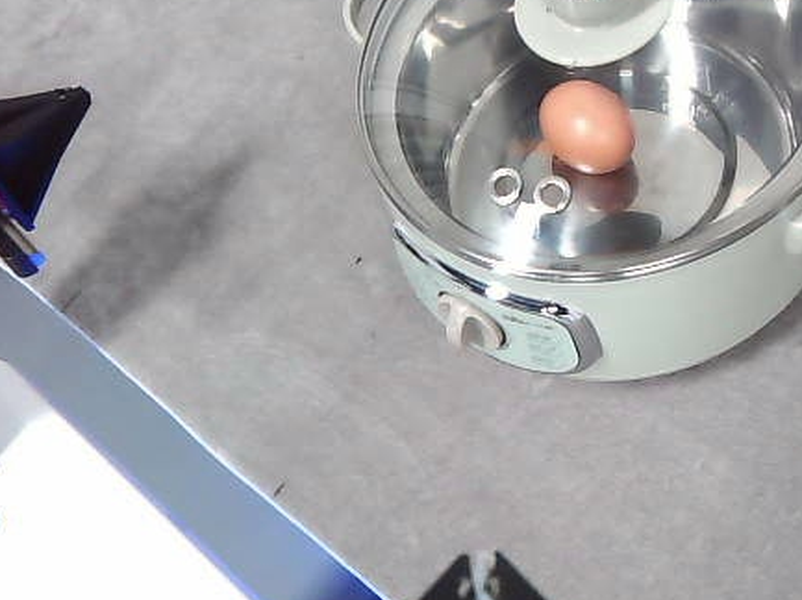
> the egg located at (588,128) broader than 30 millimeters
yep
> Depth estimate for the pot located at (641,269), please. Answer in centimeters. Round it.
36 centimeters
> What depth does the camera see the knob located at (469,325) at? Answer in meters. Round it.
0.41 meters
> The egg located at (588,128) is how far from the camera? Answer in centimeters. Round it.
44 centimeters
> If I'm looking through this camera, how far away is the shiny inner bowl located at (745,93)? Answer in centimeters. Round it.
46 centimeters
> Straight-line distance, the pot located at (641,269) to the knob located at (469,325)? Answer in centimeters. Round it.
9 centimeters
